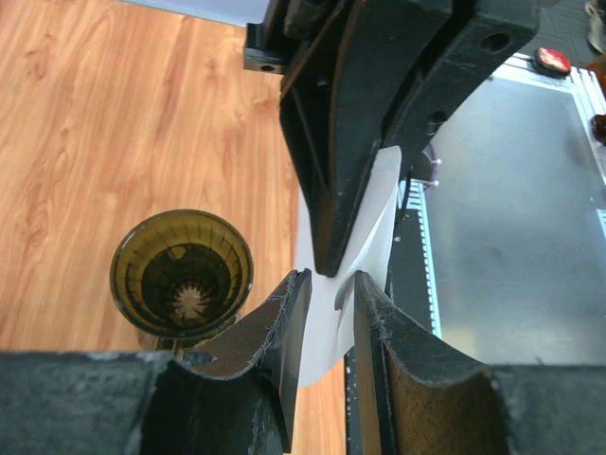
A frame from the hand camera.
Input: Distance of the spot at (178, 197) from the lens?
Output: Around 539 mm
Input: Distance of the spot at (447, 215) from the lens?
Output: Around 610 mm
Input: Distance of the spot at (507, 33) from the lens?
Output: Around 105 mm
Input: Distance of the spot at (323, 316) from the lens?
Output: Around 182 mm
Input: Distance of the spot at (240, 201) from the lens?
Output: Around 555 mm
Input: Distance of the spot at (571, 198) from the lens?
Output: Around 683 mm
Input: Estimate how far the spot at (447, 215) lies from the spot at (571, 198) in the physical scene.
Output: Around 264 mm
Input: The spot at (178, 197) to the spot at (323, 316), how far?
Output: Around 402 mm
